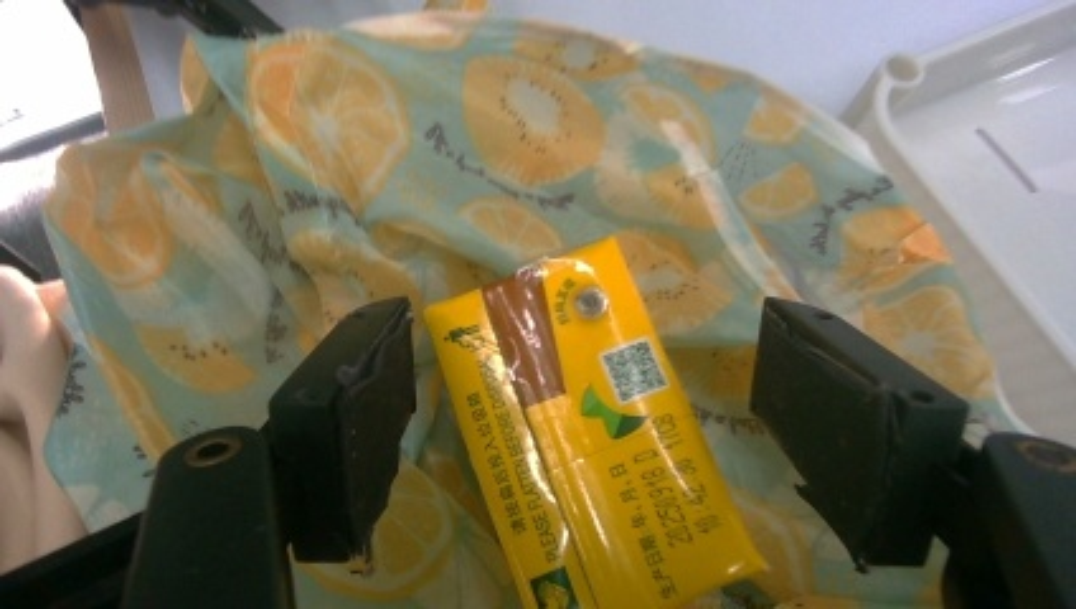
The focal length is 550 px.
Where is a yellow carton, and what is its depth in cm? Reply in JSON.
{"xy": [623, 534], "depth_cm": 8.9}
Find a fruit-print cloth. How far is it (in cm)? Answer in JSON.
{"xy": [402, 153], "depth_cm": 15.5}
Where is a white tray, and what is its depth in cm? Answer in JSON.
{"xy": [963, 112], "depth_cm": 23.9}
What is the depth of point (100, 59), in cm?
25.8
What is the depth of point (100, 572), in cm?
6.0
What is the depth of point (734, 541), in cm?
8.9
